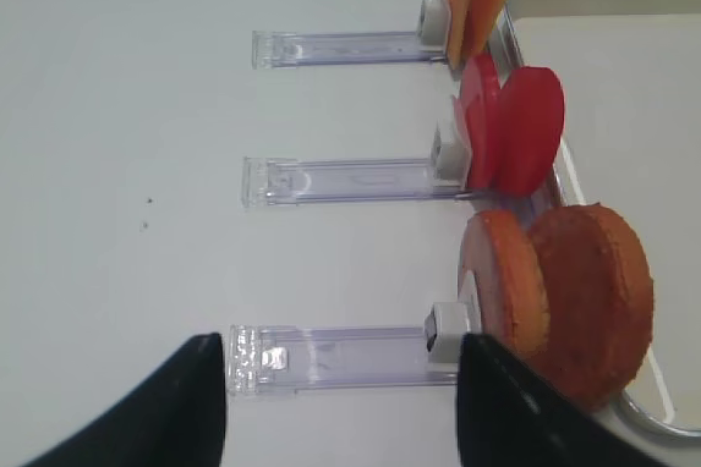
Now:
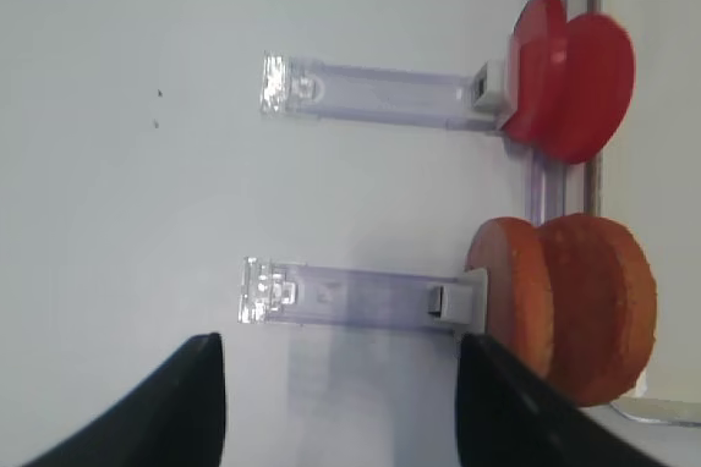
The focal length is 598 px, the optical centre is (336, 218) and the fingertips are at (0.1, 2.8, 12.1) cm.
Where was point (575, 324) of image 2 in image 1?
[573, 305]
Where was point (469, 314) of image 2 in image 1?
[464, 327]
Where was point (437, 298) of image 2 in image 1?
[432, 322]
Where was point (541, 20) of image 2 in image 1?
[476, 80]
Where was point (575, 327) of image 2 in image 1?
[574, 308]
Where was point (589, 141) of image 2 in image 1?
[538, 163]
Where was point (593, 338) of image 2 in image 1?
[592, 305]
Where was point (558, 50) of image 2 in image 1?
[494, 91]
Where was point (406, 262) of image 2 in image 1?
[399, 316]
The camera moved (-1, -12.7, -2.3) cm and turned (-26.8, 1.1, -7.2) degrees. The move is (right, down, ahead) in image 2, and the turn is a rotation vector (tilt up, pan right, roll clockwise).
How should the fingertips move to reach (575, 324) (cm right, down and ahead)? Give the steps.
Match in image 1: (573, 305)
Lens distortion: small
With the camera's turn undone = (573, 305) rotated by (26.8, -1.1, 7.2) degrees = (572, 49)
Shift in y = 49 − 324 = -275 px
Pixels from centre = 49 − 218 = -169 px
Depth = (focal length × move down − pixels from centre × move ahead) / shift = (598 × (-12.7) − (-169) × (-2.3)) / (-275) = (-7594.6 − 388.7) / (-275) = -7983.3 / (-275) = 29.0 cm
Right of the camera = (x − centre x) × depth / focal length = (575 − 336) × 29.0 / 598 = 11.6 cm
Down from the camera = (y − centre y) × depth / focal length = (324 − 218) × 29.0 / 598 = 5.1 cm
From the fingertips = (right, down, depth) − fingertips = (11.6, 5.1, 29.0) − (0.1, 2.8, 12.1) = (11.5, 2.3, 16.9) cm
If I closed now, would that point be between the fingertips? no
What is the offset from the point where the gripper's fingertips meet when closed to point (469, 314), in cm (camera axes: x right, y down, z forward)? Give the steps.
Match in image 1: (464, 327)
Lens distortion: small
With the camera's turn undone = (464, 327) rotated by (26.8, -1.1, 7.2) degrees = (457, 57)
Shift in y = 57 − 314 = -257 px
Pixels from centre = 57 − 218 = -161 px
Depth = (focal length × move down − pixels from centre × move ahead) / shift = (598 × (-12.7) − (-161) × (-2.3)) / (-257) = (-7594.6 − 370.3) / (-257) = -7964.9 / (-257) = 31.0 cm
Right of the camera = (x − centre x) × depth / focal length = (469 − 336) × 31.0 / 598 = 6.9 cm
Down from the camera = (y − centre y) × depth / focal length = (314 − 218) × 31.0 / 598 = 5.0 cm
From the fingertips = (right, down, depth) − fingertips = (6.9, 5.0, 31.0) − (0.1, 2.8, 12.1) = (6.8, 2.2, 18.9) cm
If I closed now, would that point be between the fingertips? no
